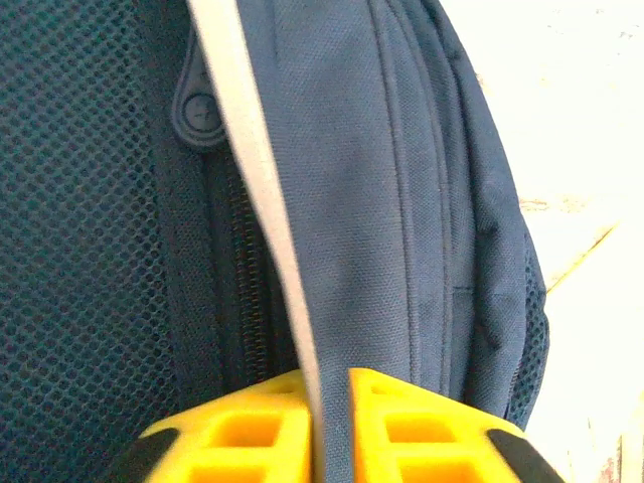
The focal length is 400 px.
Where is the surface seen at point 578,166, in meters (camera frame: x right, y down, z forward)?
(0.205, -0.060, 0.311)

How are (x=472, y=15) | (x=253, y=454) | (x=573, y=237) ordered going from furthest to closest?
(x=573, y=237), (x=472, y=15), (x=253, y=454)

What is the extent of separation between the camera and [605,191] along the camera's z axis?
0.340 m

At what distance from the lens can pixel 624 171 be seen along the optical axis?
0.368 m

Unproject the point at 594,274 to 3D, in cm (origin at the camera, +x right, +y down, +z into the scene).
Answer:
(22.8, 2.7, 32.4)

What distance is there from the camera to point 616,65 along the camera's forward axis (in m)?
0.360

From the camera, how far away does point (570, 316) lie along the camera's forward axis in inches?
11.74

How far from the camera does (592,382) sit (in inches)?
12.49

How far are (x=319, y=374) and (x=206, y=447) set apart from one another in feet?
0.091

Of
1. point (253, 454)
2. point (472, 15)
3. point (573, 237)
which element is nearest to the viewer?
point (253, 454)

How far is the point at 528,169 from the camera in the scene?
0.876 feet

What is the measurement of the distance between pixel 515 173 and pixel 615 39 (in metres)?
0.220

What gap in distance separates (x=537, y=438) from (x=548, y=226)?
14.7 cm

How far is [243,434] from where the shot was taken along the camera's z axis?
73 mm

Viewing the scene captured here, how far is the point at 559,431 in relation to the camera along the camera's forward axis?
28.6 cm

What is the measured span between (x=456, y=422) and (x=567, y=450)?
30.5 cm

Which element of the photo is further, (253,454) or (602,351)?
(602,351)

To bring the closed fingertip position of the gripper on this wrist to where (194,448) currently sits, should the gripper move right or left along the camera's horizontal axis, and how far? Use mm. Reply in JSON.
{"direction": "left", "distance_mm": 21}

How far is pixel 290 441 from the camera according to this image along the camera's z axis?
0.201 feet

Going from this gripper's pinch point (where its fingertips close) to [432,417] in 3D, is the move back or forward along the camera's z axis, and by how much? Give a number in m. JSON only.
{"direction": "back", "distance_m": 0.023}

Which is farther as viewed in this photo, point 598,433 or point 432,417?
point 598,433

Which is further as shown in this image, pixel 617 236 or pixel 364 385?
pixel 617 236

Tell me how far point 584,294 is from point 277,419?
1.070ft

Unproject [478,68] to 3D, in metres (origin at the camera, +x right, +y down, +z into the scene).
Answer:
(0.096, -0.105, 0.237)

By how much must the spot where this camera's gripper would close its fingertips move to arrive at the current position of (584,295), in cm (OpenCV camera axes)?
(20.9, 0.8, 21.9)

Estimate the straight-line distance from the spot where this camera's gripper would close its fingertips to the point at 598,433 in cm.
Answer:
34.4
